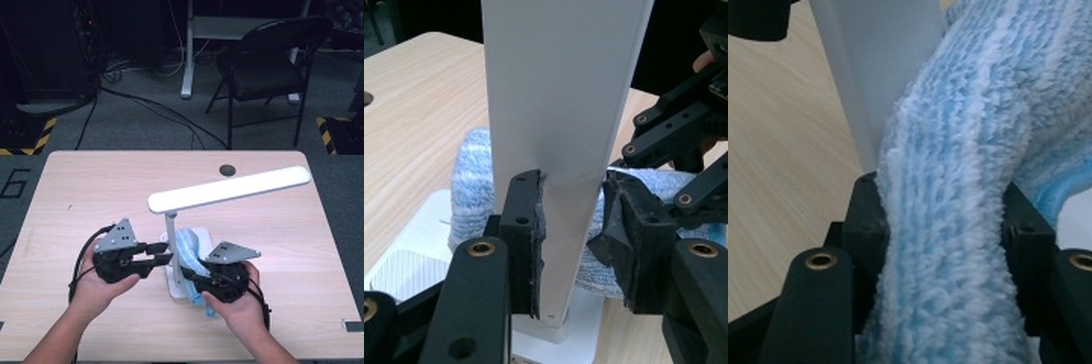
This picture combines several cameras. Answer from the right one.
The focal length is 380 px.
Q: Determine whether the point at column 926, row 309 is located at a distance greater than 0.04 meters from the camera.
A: yes
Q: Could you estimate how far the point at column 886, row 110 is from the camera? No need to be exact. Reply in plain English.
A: Around 0.09 meters.
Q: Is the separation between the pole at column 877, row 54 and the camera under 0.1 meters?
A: yes
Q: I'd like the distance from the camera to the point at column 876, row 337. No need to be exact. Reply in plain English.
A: 0.07 meters.
